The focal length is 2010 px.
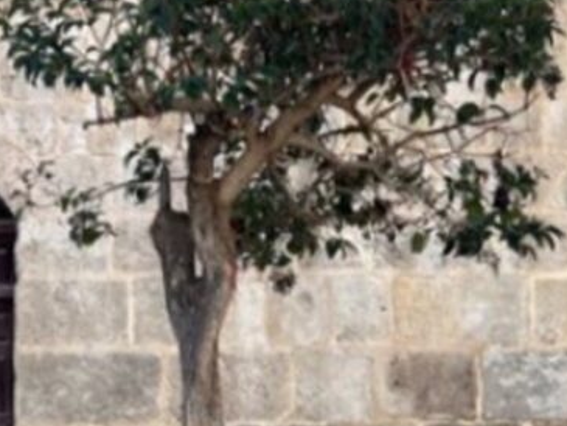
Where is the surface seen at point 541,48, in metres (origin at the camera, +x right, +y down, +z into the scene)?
(0.88, -0.56, 6.88)

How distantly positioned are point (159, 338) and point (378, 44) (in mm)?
4082

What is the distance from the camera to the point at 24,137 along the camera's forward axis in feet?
34.5

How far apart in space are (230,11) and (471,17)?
80 centimetres

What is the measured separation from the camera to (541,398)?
10.4 metres

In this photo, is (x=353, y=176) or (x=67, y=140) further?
(x=67, y=140)

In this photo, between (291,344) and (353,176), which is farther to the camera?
(291,344)

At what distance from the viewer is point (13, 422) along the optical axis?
10.5m

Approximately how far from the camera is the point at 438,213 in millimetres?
7310

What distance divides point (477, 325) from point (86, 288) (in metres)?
2.04

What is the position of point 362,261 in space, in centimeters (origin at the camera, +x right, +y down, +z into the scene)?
(41, 25, 1043)

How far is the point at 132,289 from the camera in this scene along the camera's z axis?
1044 cm

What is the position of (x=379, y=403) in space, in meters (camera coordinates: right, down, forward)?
(0.50, 0.99, 10.37)

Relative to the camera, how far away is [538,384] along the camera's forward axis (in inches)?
409

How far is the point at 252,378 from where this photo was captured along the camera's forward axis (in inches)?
409

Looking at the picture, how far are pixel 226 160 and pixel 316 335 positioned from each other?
10.5 feet

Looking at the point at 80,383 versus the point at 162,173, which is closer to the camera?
the point at 162,173

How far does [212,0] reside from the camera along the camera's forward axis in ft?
21.9

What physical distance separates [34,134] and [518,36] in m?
4.29

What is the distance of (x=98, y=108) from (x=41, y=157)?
21.9 inches

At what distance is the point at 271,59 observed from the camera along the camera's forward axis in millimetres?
6715
